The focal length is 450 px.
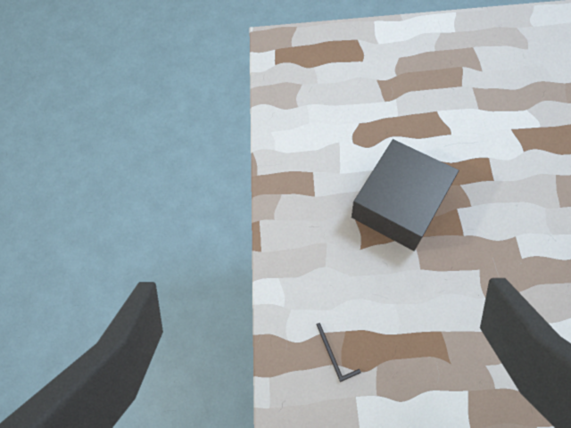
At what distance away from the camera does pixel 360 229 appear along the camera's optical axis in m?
0.536

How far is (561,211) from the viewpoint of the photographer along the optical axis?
0.522m

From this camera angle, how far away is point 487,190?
21.29 inches

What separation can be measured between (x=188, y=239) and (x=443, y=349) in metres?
1.116

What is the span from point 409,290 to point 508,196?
0.565 ft

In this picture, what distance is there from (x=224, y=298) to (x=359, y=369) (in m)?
0.958

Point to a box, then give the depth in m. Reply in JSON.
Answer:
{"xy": [403, 193], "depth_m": 0.495}

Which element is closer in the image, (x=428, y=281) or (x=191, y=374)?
(x=428, y=281)

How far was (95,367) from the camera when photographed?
109mm

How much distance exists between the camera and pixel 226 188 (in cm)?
153.8

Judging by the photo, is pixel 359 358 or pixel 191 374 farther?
pixel 191 374

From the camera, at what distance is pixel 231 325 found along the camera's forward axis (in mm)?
1355

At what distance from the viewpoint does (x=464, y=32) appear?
2.094 ft

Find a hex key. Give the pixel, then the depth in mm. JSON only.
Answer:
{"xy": [333, 358], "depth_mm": 477}

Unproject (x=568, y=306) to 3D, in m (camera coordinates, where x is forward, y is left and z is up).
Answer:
(0.480, -0.310, -0.101)

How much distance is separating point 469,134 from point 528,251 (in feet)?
0.543

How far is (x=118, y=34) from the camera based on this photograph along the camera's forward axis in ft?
6.097

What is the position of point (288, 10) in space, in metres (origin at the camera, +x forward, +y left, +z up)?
(1.832, -0.013, 0.833)
